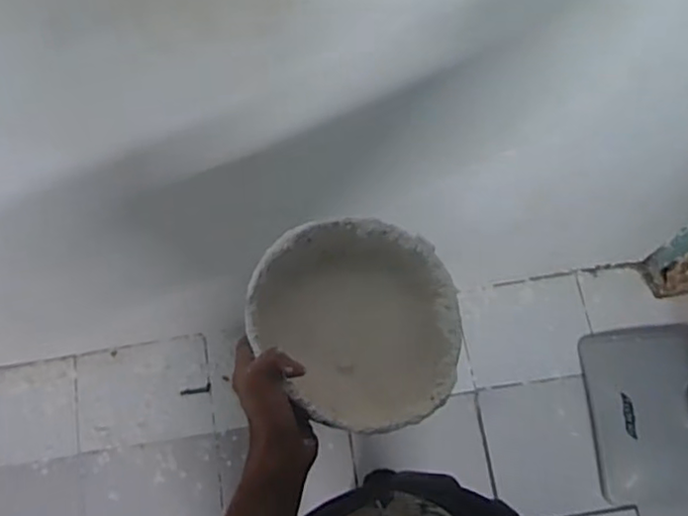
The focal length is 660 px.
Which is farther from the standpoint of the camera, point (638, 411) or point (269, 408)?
point (638, 411)

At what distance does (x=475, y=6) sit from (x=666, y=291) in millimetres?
1135

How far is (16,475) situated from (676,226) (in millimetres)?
1458

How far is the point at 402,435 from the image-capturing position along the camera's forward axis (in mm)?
1442

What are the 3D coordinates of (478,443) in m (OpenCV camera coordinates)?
(0.296, 0.407, 1.450)

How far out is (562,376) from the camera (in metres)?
1.480

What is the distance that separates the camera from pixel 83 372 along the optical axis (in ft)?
4.759

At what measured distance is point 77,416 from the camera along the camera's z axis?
1431mm

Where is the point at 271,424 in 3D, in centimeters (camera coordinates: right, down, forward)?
(-5.7, 13.2, 52.3)

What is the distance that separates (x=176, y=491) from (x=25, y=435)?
0.347 meters

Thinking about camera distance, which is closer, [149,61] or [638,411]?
[149,61]

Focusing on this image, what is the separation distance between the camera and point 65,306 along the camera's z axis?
1422 millimetres

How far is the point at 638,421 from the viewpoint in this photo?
1.423m

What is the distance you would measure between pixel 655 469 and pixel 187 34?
1318mm

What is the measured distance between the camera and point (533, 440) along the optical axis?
1461 mm

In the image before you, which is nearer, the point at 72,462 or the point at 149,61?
the point at 149,61

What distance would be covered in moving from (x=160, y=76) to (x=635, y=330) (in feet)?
4.017

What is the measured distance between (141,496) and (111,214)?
1.932ft

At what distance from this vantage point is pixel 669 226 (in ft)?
4.453

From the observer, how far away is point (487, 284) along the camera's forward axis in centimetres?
150.9

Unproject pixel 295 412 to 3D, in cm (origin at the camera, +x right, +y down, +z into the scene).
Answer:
(-3.9, 12.5, 53.4)
